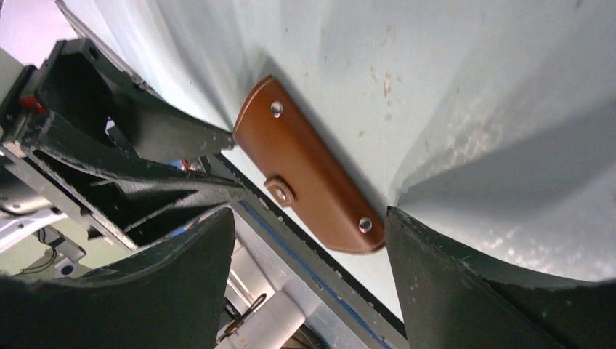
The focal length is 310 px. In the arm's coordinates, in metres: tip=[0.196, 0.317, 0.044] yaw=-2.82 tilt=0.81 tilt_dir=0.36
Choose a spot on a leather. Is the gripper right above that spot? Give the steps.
Leather: at (309, 183)
Spot straight below the gripper: (340, 186)
Error right in the picture: about -0.016 m
Error up in the picture: about -0.008 m
Picture right, in the arm's axes = (cos(yaw), sin(yaw)) = (cos(-2.82), sin(-2.82)) = (-0.949, -0.316)
Picture up, in the arm's axes = (-sin(yaw), cos(yaw)) = (0.316, -0.949)
Move = error right * picture right + error up * picture up = -0.016 * (-0.949, -0.316) + (-0.008) * (0.316, -0.949) = (0.013, 0.013) m
Goal = tip + move = (0.196, 0.317) + (0.013, 0.013) = (0.209, 0.330) m
Length of the move = sqrt(0.013^2 + 0.013^2) = 0.018 m
Lined up (within 0.02 m)? 0.018 < 0.02, so yes
